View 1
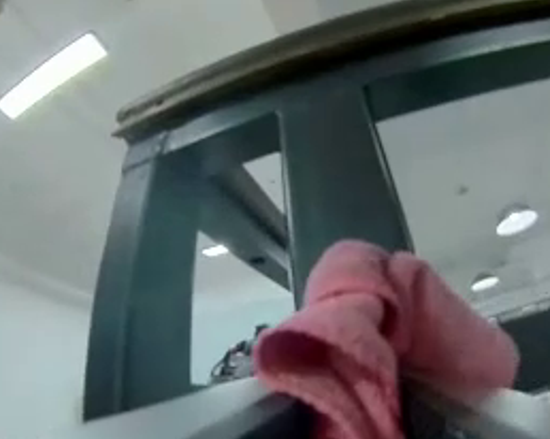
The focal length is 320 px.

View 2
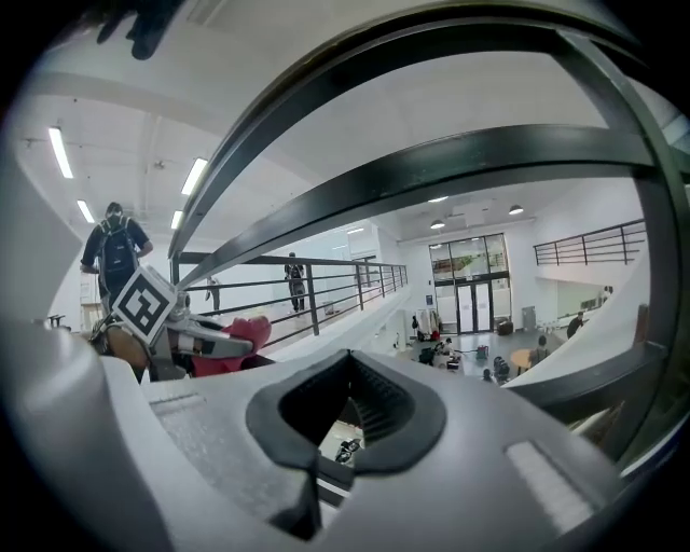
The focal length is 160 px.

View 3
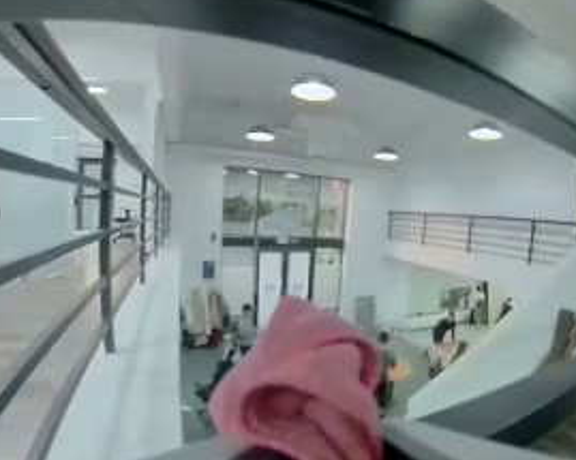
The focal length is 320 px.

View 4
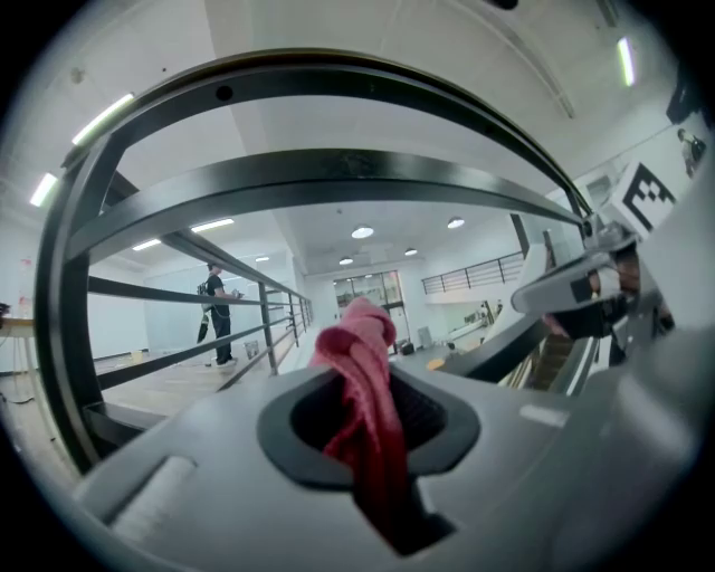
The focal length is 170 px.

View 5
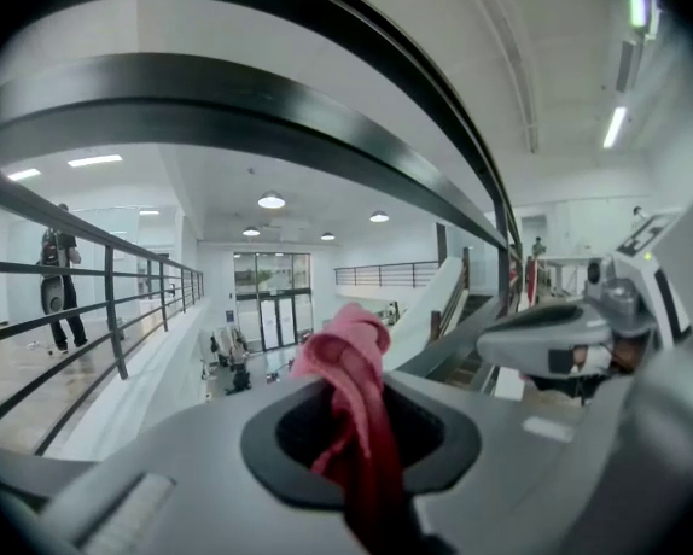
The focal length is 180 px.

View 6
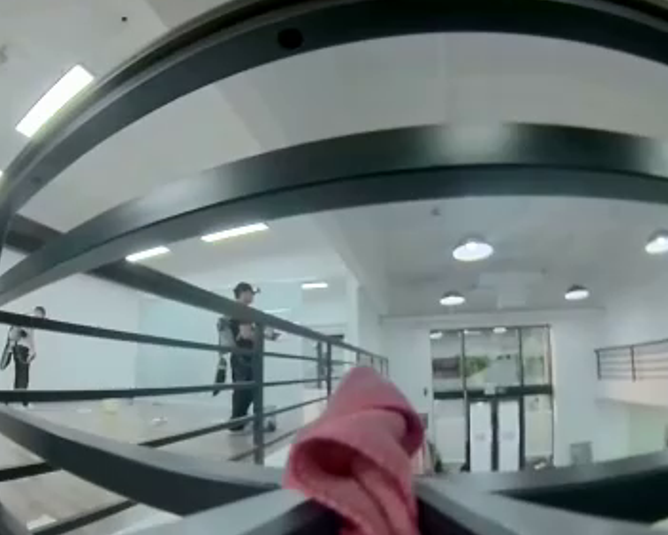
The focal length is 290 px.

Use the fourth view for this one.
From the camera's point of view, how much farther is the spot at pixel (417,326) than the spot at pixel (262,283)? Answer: 6.89 m.
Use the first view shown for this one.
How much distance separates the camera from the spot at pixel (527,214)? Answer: 2.82 m.
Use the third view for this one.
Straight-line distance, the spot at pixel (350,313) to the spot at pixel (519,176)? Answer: 5.46 m.
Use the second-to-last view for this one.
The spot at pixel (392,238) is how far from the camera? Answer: 6.31 m.
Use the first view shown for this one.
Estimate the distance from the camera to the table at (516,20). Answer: 0.15 m.
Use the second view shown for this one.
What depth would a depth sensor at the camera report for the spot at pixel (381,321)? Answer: 2.88 m.
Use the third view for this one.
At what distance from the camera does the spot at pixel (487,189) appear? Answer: 5.82 m.
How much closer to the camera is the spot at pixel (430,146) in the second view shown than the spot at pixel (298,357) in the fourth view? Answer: 1.62 m.
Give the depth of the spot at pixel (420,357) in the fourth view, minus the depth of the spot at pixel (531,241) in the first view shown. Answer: 2.19 m.
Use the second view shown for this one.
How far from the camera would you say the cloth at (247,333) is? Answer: 0.22 m.
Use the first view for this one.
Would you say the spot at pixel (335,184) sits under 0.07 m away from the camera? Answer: No.
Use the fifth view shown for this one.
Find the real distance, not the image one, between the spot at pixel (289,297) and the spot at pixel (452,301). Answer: 6.38 m.
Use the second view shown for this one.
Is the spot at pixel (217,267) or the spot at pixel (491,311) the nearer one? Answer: The spot at pixel (217,267).
